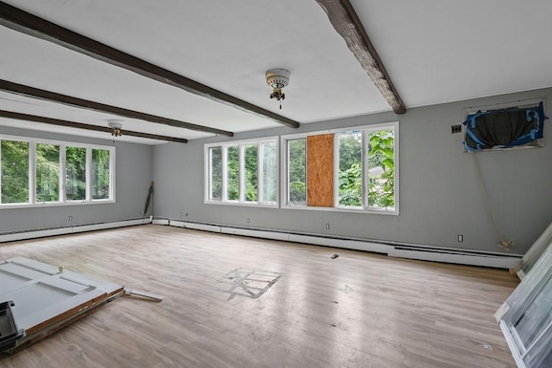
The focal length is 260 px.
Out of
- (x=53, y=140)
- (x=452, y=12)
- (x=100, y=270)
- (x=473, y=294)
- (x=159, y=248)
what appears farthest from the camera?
(x=53, y=140)

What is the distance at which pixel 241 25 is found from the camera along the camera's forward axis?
85.3 inches

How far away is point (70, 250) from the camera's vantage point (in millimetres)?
5138

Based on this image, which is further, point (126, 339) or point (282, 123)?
point (282, 123)

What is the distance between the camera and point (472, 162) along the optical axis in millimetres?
4062

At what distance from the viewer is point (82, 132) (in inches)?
262

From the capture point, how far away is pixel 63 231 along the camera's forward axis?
6766 millimetres

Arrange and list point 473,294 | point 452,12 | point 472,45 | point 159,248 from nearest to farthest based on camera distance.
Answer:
1. point 452,12
2. point 472,45
3. point 473,294
4. point 159,248

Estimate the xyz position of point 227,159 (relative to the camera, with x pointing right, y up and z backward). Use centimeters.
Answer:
(-135, 68, -729)

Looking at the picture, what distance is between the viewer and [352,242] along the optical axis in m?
5.13

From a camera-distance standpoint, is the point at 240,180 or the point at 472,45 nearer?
the point at 472,45

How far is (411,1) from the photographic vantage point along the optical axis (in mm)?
1881

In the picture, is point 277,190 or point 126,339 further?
point 277,190

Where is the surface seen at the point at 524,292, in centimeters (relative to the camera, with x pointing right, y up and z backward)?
(238, -104, -248)

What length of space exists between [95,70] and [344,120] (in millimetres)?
4143

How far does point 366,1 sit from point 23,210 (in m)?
7.98

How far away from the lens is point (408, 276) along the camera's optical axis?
3624 millimetres

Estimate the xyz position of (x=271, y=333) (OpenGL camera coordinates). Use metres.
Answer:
(-0.04, -1.31, -2.30)

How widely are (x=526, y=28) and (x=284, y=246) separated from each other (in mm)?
4665

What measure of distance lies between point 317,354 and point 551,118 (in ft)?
14.3

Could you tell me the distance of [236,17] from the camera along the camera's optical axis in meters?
2.07

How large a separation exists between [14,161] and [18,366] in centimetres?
614

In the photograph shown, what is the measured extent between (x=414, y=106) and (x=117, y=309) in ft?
16.9
